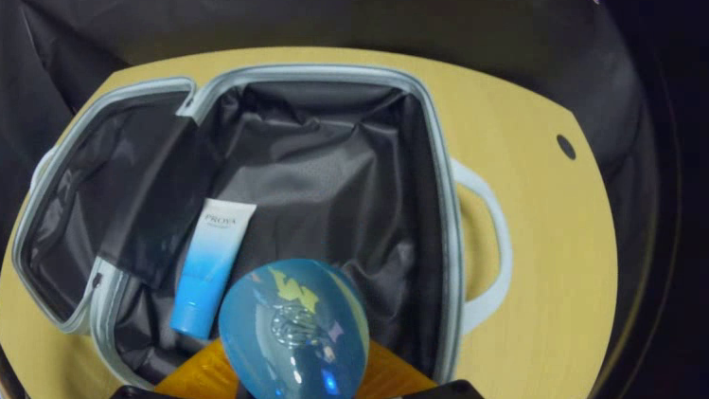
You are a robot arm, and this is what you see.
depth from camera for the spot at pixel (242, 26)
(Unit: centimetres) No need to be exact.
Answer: 44 cm
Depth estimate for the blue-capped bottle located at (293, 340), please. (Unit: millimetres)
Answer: 75 mm
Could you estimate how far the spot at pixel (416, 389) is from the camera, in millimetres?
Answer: 83 mm
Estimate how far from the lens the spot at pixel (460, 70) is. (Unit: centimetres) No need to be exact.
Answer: 50 cm
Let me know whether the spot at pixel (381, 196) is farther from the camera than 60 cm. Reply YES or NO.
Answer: NO
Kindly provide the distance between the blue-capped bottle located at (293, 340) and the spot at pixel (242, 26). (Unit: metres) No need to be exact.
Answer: 0.56 m
